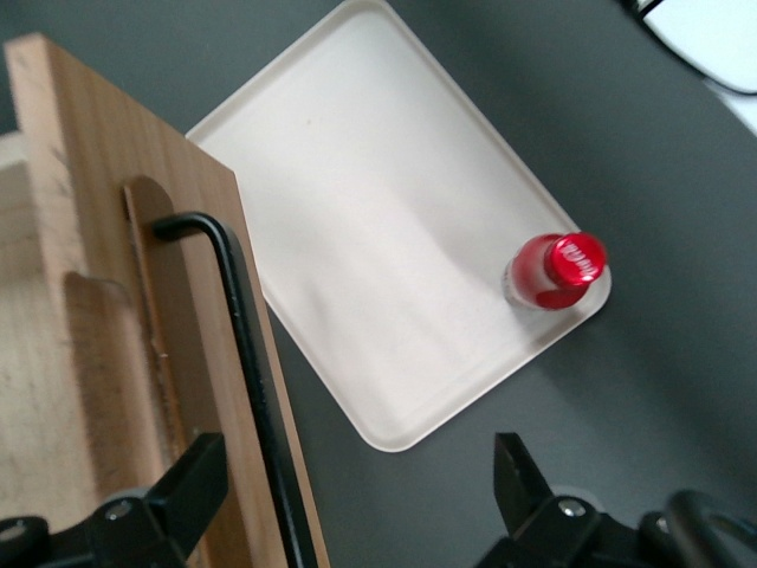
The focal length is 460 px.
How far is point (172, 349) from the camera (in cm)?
16.7
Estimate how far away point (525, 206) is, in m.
0.422
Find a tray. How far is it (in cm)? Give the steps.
Pixel: (390, 206)
Edges: (272, 62), (503, 378)
Size in the image = sqrt((503 - 272)^2 + (378 - 62)^2) = 391 px
Actual size: about 38.7 cm
Distance = focal length * actual size / size in the image = 460 * 38.7 / 391 = 45.5 cm
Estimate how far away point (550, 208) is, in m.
0.417
